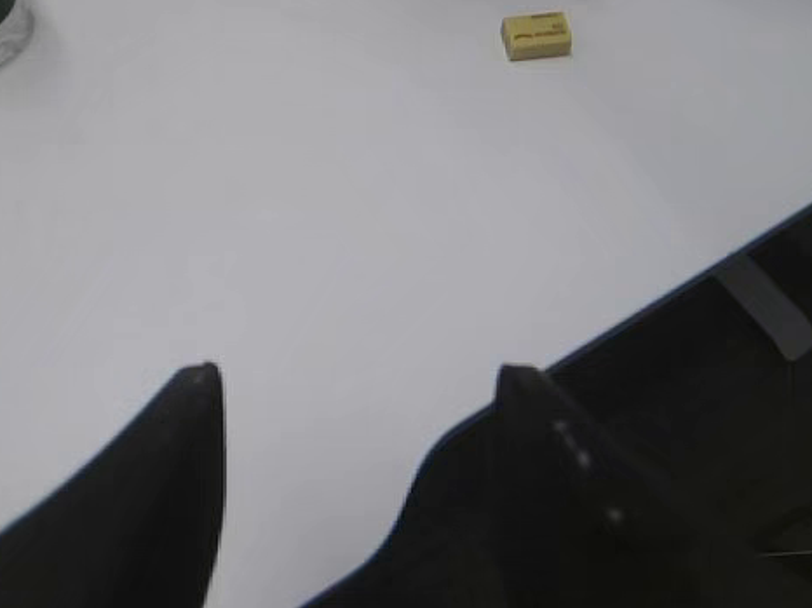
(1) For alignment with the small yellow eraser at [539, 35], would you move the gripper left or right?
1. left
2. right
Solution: 2. right
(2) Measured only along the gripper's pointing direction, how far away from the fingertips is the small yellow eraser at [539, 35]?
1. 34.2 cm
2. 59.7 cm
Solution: 1. 34.2 cm
